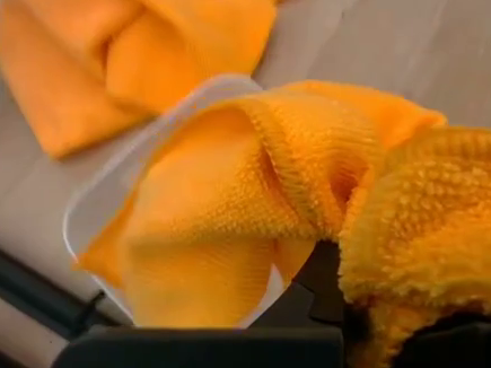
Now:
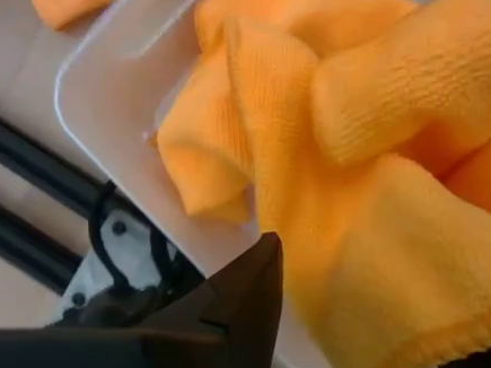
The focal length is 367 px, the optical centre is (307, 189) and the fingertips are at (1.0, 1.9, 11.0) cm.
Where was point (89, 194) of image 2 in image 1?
[71, 312]
